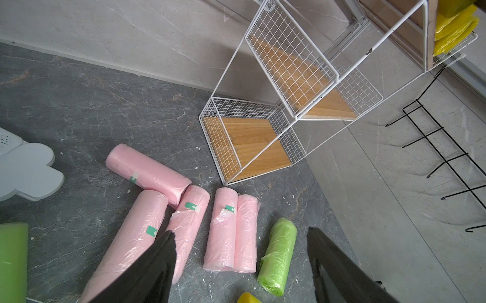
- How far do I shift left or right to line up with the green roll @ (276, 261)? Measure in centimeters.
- right by 6.6 centimeters
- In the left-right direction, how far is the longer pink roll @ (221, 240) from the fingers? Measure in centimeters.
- left by 3.6 centimeters
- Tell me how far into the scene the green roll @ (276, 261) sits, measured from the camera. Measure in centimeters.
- 33.3 centimeters
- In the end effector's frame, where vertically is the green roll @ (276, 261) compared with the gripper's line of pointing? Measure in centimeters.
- down by 25.4 centimeters
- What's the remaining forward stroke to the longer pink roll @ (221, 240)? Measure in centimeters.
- 13.2 centimeters
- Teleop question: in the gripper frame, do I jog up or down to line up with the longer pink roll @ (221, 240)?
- down
